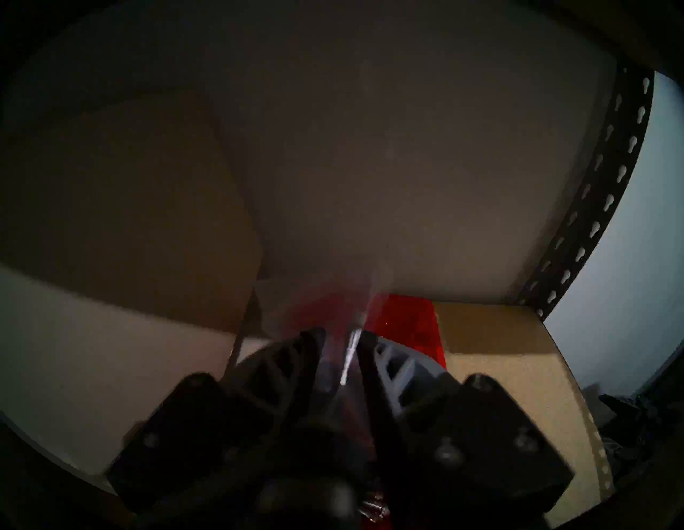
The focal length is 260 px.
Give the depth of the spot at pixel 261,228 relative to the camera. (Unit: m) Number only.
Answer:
0.324
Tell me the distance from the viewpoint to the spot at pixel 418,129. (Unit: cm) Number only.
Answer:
24.8
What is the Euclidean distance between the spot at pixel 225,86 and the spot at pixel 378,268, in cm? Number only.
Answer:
27.5
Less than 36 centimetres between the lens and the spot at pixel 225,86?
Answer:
Yes
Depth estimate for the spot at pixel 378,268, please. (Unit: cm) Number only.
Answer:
36.1
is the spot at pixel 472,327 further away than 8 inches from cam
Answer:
Yes
